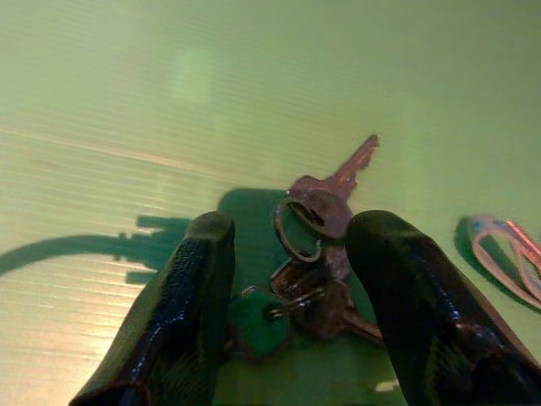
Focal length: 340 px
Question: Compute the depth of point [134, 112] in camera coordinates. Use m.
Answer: around 0.122 m

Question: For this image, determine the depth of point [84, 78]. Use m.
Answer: around 0.122 m

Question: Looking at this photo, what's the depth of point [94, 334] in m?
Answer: around 0.097 m

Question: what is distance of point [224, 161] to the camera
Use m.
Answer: around 0.122 m

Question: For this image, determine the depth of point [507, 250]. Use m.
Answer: around 0.128 m

